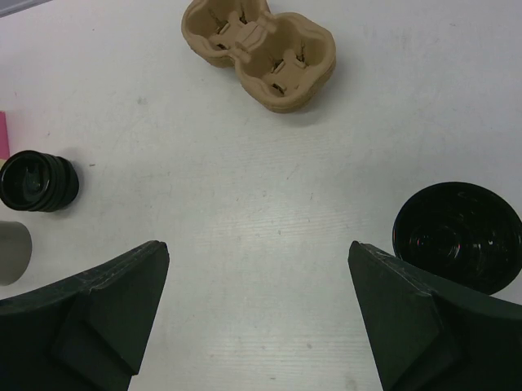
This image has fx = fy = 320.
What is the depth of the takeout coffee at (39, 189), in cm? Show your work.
Physical span ≈ 8.6 cm
Opposite edges: (39, 152), (39, 211)
Span in pixels = 211 - 152 = 59 px
Distance = focal length × physical span / span in pixels = 320 × 8.6 / 59 = 46.6 cm
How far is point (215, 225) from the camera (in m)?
0.418
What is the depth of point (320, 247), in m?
0.371
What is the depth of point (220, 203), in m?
0.422
